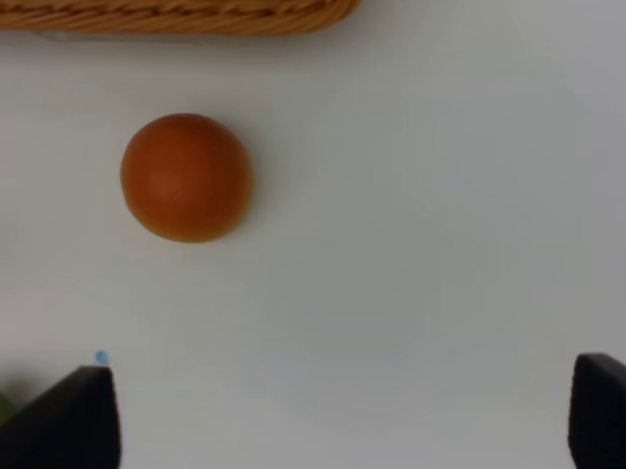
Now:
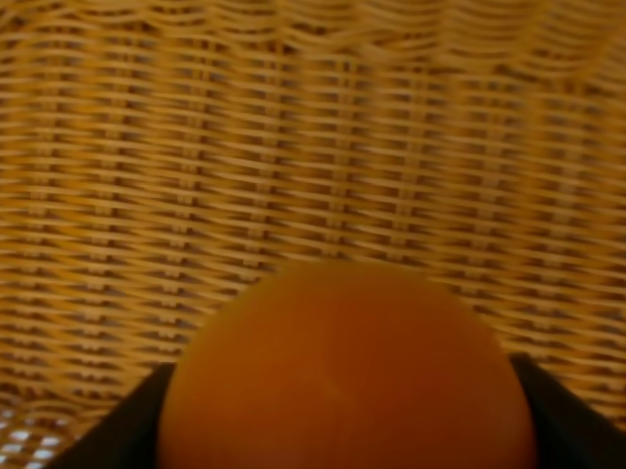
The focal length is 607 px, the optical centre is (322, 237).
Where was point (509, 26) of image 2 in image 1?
out of view
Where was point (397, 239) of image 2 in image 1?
out of view
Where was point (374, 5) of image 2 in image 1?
out of view
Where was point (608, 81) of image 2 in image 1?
out of view
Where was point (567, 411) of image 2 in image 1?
on the gripper
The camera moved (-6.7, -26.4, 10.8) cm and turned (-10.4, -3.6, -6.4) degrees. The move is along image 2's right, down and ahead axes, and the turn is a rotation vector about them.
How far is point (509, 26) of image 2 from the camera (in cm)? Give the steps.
In image 1: out of view, so can't triangulate
Depth ≈ 18.4 cm
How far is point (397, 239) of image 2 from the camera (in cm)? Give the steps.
In image 1: out of view, so can't triangulate
Depth ≈ 20.2 cm
